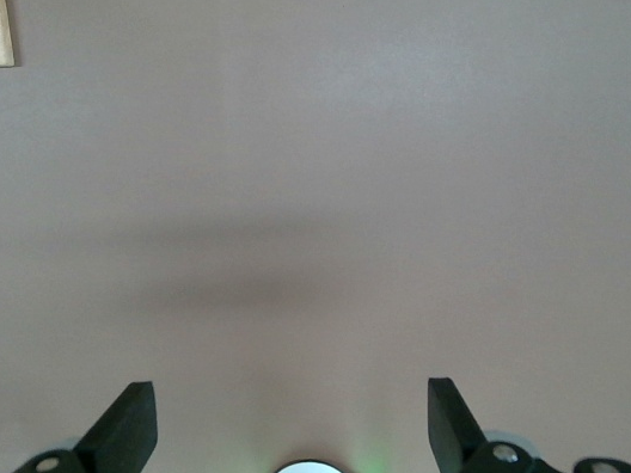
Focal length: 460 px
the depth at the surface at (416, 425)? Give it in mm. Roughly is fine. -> The z-distance from the camera to the surface at (416, 425) is 714 mm.
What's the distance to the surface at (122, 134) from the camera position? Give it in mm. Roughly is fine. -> Seen from the camera, the surface at (122, 134) lies at a depth of 636 mm.
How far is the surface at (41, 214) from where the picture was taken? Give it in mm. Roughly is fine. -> From the lens, the surface at (41, 214) is about 666 mm away.
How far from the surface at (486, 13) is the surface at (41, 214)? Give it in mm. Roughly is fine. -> The surface at (41, 214) and the surface at (486, 13) sit about 673 mm from each other.
